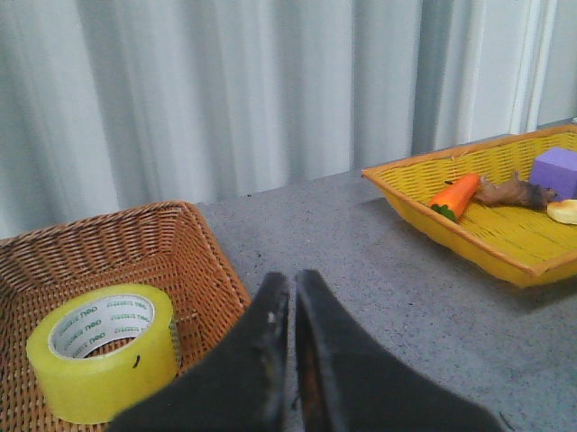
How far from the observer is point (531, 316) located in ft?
1.428

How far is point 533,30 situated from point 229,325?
0.830m

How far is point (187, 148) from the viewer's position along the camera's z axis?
69.9cm

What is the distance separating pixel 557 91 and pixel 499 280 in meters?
0.701

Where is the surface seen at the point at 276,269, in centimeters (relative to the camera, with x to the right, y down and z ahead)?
(-1.5, 8.4, 52.0)

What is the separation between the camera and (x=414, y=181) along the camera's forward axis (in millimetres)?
642

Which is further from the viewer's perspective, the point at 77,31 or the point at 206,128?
the point at 206,128

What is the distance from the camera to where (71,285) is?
0.488 metres

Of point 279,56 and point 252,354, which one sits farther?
point 279,56

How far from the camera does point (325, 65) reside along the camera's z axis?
733 mm

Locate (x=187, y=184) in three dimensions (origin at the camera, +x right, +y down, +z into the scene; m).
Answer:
(-0.165, -0.023, 0.719)

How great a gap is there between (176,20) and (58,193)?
30.3 cm

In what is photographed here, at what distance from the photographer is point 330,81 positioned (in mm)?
746

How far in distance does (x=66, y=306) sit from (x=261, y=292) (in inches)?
13.38

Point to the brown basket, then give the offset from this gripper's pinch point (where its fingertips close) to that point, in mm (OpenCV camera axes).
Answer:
(195,261), offset (-98, 34, 352)

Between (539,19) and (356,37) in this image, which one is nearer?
(356,37)

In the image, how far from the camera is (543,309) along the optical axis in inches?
17.49

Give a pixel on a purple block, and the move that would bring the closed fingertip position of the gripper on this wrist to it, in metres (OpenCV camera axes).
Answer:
(554, 174), offset (0.369, -0.067, 0.508)

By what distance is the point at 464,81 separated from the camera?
869 mm
